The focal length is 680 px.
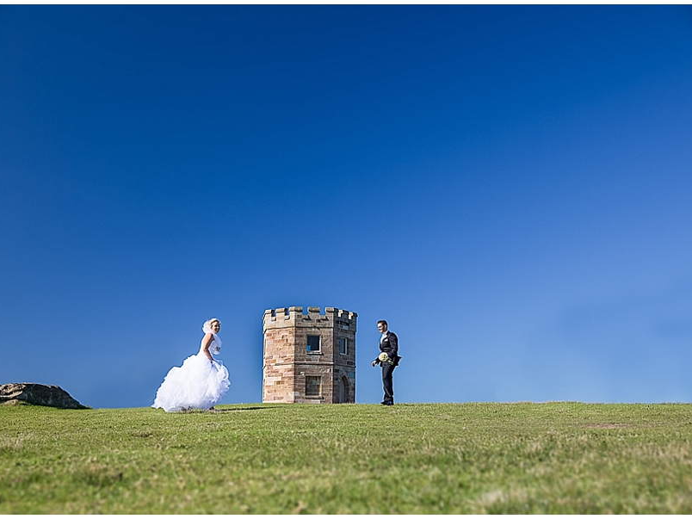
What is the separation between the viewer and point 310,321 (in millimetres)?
52574

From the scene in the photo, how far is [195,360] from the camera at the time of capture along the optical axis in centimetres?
2642

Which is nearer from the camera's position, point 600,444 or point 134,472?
point 134,472

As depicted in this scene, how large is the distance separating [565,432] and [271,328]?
4031 centimetres

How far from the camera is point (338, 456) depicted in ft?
36.0

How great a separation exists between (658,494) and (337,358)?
46.1 m

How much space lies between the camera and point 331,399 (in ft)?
171

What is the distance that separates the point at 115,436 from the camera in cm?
1566

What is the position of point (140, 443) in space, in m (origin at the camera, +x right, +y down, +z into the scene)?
(-4.26, 3.82, 14.03)

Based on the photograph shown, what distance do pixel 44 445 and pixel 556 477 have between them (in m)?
10.6

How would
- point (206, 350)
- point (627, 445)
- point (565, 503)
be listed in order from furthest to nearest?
1. point (206, 350)
2. point (627, 445)
3. point (565, 503)

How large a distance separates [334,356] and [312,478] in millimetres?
44179

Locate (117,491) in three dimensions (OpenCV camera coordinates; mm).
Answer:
(-2967, 3005, 8767)

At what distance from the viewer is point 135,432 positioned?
16.7 metres

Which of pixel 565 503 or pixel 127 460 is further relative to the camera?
pixel 127 460

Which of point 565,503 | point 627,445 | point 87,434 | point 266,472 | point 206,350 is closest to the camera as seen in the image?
point 565,503

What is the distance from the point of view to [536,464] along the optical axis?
31.7 feet

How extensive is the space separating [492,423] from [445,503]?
1131 centimetres

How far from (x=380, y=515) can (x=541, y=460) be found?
3.69 m

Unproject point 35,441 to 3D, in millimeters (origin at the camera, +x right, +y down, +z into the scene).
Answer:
(-6847, 4025, 14885)

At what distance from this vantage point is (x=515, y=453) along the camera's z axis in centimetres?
1083

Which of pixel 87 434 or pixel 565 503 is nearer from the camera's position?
pixel 565 503

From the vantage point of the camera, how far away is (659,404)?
26157 millimetres
